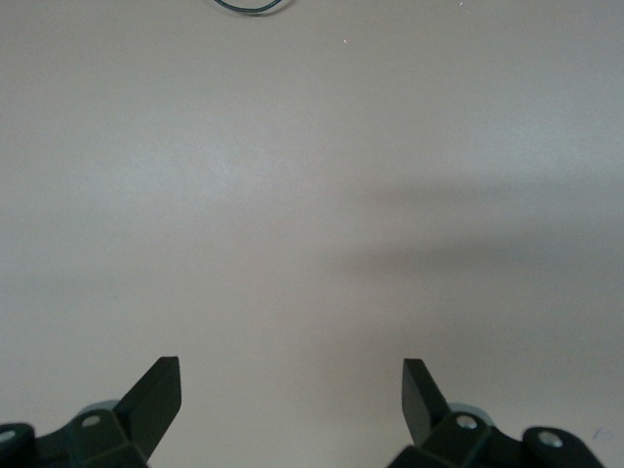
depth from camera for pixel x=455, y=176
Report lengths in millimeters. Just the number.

531

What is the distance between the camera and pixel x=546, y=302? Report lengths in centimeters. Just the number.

55.2

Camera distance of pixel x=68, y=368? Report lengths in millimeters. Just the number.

602

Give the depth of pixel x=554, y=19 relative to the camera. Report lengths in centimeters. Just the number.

49.8

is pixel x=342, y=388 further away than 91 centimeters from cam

No

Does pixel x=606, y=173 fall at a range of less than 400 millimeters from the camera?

No

